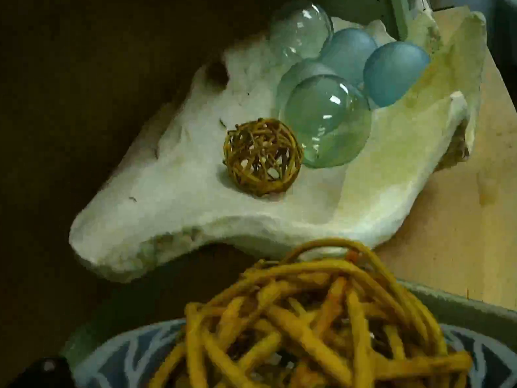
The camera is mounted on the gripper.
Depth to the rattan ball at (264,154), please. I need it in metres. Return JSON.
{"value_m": 0.301}

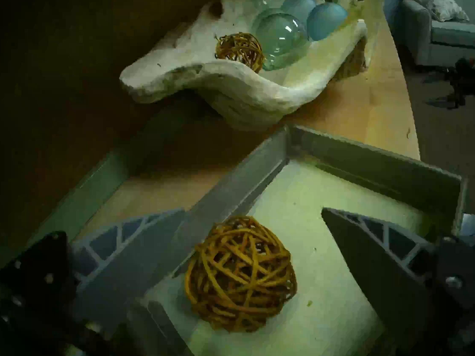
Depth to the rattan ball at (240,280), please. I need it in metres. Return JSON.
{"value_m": 0.129}

